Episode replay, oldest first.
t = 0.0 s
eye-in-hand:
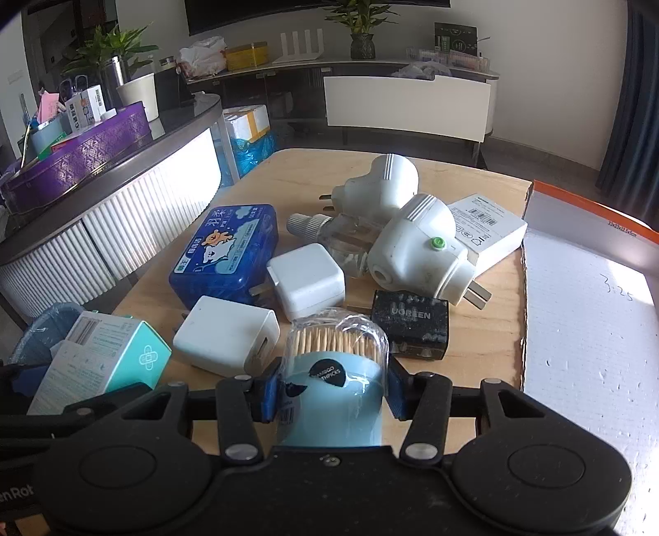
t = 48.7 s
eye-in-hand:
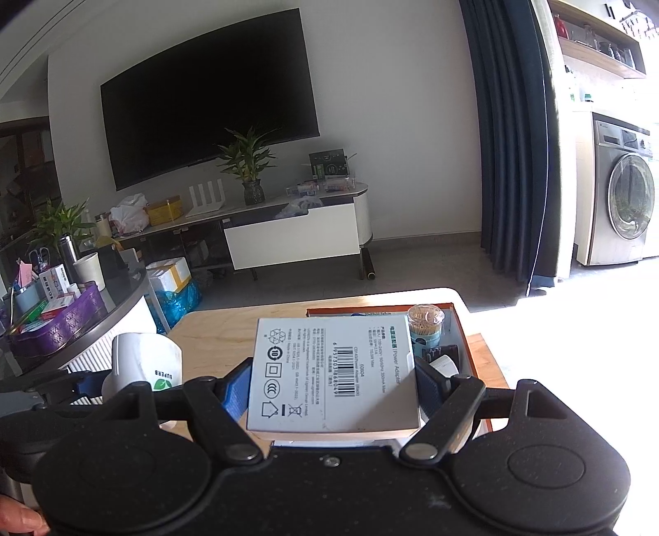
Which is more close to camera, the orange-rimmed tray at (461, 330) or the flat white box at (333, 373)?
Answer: flat white box
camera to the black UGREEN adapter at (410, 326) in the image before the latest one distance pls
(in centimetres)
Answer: 15.7
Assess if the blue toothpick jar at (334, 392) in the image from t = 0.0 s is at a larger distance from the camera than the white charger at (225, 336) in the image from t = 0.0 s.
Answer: no
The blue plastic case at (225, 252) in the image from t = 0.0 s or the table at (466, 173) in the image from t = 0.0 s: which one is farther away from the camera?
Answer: table
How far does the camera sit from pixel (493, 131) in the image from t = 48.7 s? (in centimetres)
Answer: 121.1
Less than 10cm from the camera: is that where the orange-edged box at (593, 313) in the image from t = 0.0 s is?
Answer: no
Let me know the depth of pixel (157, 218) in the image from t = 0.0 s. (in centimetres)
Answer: 47.0
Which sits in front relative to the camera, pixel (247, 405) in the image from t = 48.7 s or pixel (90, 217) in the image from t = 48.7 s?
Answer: pixel (247, 405) in the image from t = 48.7 s
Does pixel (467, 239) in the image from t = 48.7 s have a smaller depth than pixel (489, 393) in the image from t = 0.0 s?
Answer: no
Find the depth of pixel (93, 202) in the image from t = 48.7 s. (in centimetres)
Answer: 165.3
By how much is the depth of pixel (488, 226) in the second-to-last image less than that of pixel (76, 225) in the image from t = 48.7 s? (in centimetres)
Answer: 54.6
